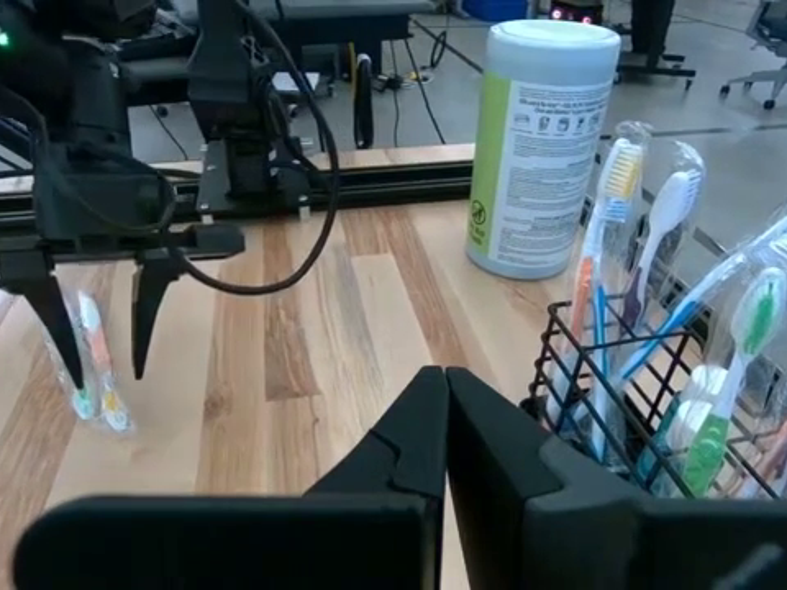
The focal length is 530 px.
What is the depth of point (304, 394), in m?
0.394
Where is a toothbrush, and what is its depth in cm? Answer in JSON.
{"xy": [763, 308], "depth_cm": 22.0}
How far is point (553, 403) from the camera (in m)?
0.341
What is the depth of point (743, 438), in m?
0.243
